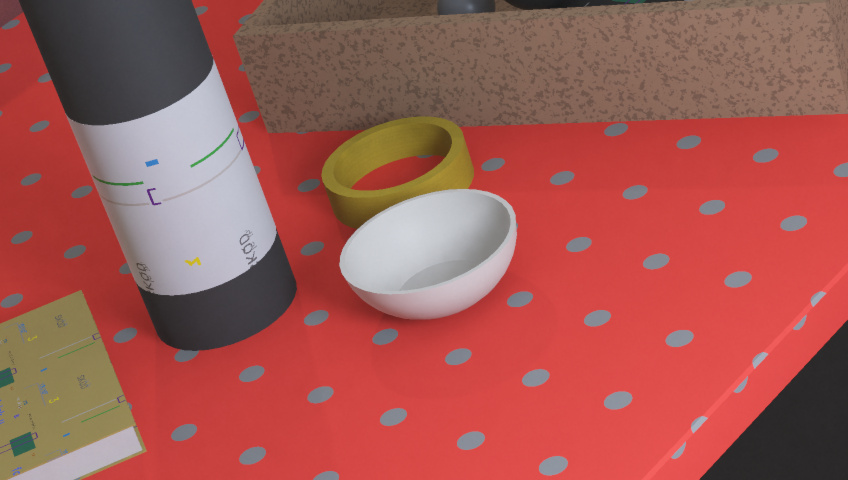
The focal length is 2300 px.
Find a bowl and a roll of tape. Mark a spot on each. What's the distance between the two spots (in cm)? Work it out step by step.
Bowl: at (431, 253), depth ≈ 133.3 cm
Roll of tape: at (388, 150), depth ≈ 145.2 cm
Gap in the image plane ≈ 7.0 cm
Depth gap = 145.2 - 133.3 = 11.9 cm
Distance = sqrt(gap in the image plane^2 + depth gap^2) = sqrt(7.0^2 + 11.9^2) = 13.8 cm
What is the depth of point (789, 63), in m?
1.346
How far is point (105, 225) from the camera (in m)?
1.492
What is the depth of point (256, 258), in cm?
131.6
